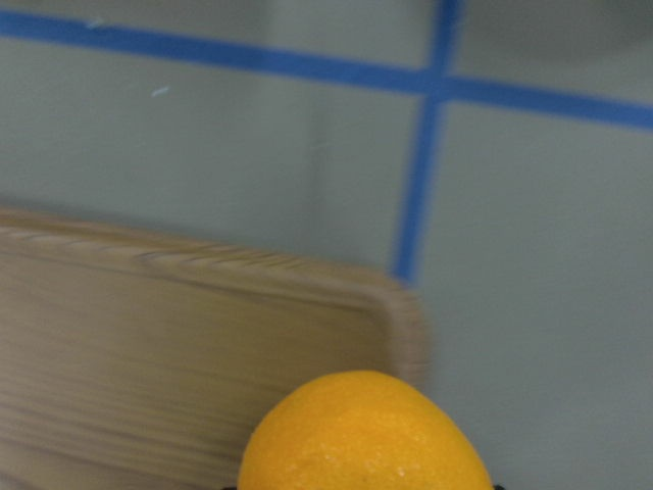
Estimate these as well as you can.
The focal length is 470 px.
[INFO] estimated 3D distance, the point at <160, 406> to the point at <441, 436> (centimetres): 11.9
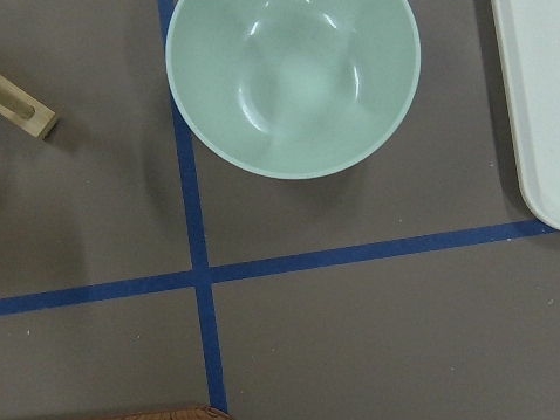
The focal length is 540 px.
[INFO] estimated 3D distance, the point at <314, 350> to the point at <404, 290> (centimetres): 6.6
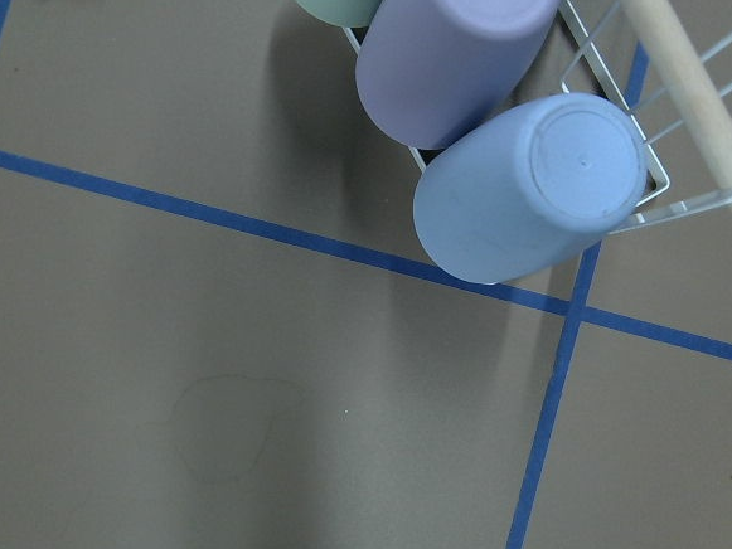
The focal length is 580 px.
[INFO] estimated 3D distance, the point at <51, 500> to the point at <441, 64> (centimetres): 35.6
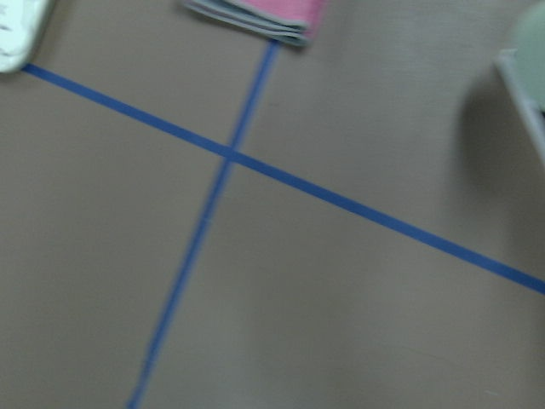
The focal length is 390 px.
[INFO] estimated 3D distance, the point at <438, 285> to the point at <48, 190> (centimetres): 37.7
